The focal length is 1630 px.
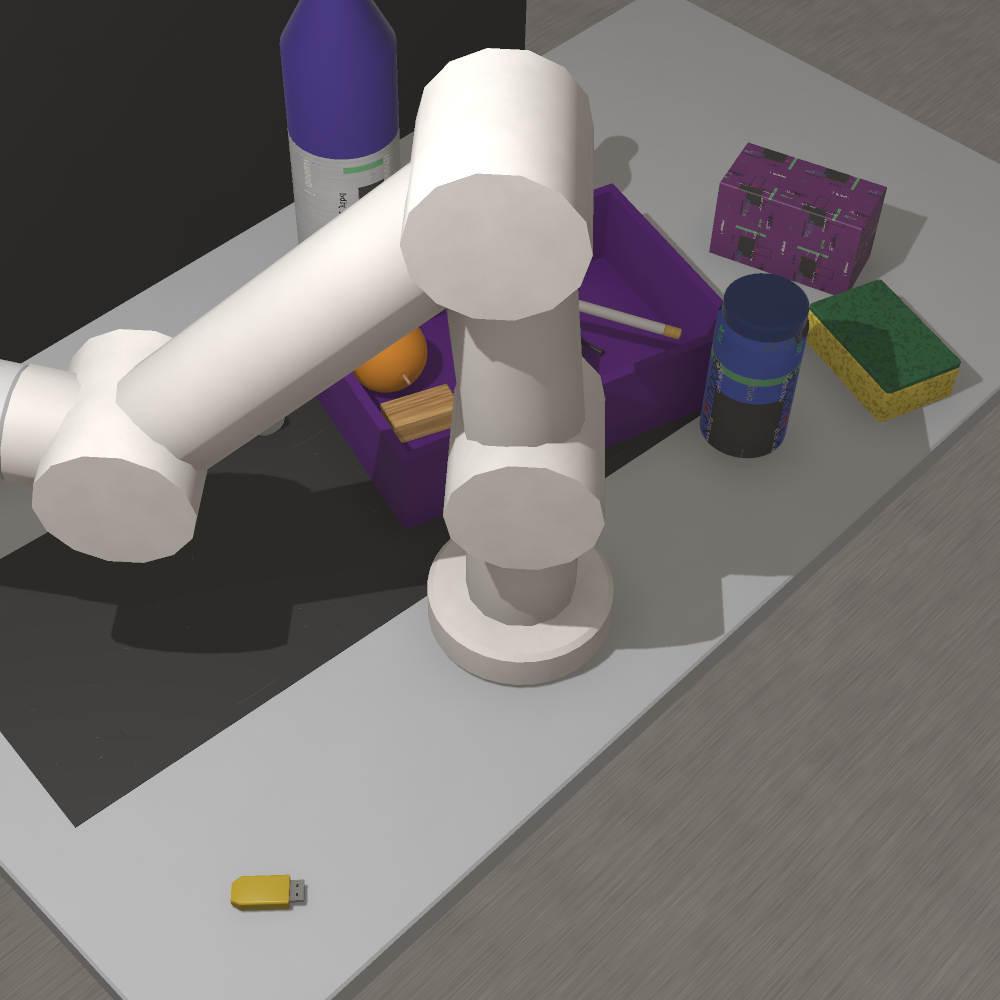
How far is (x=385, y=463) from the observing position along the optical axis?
47.54 inches

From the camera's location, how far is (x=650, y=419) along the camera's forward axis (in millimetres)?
1287

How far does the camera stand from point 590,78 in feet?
5.269

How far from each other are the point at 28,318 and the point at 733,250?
684 millimetres

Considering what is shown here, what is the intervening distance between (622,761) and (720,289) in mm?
611

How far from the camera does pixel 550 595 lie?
3.634 feet

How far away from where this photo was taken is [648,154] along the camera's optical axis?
152.9cm

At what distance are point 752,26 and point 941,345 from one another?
5.162 feet

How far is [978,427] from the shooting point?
213.9 cm

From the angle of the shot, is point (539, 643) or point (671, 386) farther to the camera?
point (671, 386)

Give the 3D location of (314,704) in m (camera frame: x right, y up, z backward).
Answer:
(-0.127, -0.140, -1.122)

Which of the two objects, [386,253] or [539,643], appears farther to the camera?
[539,643]

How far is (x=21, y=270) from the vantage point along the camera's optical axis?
154.9cm

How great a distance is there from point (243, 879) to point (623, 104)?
87.8 cm

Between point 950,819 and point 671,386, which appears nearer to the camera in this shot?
point 671,386

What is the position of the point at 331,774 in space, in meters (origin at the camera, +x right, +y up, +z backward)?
(-0.112, -0.183, -1.087)

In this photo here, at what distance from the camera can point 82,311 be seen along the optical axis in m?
1.640
